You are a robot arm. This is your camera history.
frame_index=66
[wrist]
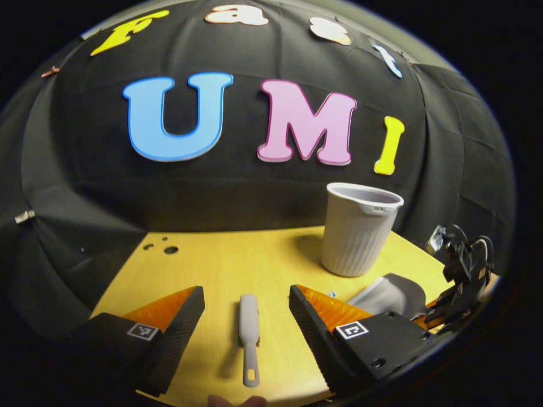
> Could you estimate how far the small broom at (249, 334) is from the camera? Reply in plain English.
From the lens, the small broom at (249, 334) is about 23 cm away.
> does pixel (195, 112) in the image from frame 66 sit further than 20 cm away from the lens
Yes.
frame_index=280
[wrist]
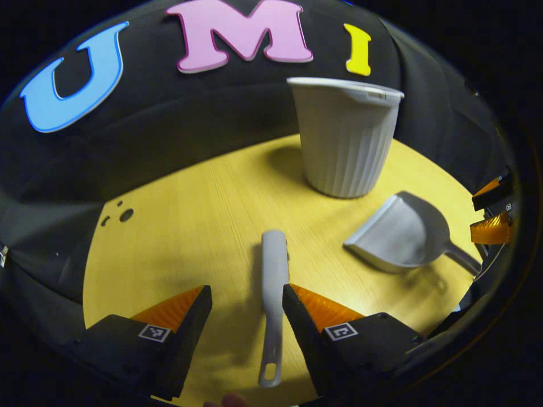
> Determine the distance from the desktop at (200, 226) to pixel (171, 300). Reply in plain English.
The straight-line distance between the desktop at (200, 226) and pixel (171, 300) is 25 cm.
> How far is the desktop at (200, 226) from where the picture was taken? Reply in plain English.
The depth of the desktop at (200, 226) is 33 cm.
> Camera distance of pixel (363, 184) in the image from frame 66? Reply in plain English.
Pixel (363, 184) in the image from frame 66 is at a depth of 63 cm.
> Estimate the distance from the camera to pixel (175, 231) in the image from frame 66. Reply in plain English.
Pixel (175, 231) in the image from frame 66 appears at a camera distance of 56 cm.
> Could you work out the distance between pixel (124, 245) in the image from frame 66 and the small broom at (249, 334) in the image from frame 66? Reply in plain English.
distance from pixel (124, 245) in the image from frame 66 to the small broom at (249, 334) in the image from frame 66 is roughly 57 cm
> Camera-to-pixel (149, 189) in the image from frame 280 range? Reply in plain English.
From the look of it, pixel (149, 189) in the image from frame 280 is 43 cm from the camera.
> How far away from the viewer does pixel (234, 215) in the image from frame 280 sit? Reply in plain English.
Looking through the camera, pixel (234, 215) in the image from frame 280 is about 34 cm away.
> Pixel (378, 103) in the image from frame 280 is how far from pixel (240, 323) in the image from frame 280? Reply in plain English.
The straight-line distance between pixel (240, 323) in the image from frame 280 and pixel (378, 103) in the image from frame 280 is 38 cm.
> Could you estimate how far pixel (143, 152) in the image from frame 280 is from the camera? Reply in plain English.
The estimated depth of pixel (143, 152) in the image from frame 280 from the camera is 34 cm.
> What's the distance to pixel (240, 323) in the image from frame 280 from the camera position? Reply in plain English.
The camera is separated from pixel (240, 323) in the image from frame 280 by 19 cm.
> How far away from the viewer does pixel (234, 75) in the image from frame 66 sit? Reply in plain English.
The depth of pixel (234, 75) in the image from frame 66 is 38 cm.
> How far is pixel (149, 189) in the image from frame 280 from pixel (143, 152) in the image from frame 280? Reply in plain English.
A straight line from pixel (149, 189) in the image from frame 280 to pixel (143, 152) in the image from frame 280 would be 14 cm long.
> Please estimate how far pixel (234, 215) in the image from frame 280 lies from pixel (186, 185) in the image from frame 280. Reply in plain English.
From pixel (234, 215) in the image from frame 280 to pixel (186, 185) in the image from frame 280 it is 19 cm.
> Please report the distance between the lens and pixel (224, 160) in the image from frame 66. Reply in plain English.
The camera's distance to pixel (224, 160) in the image from frame 66 comes out to 49 cm.
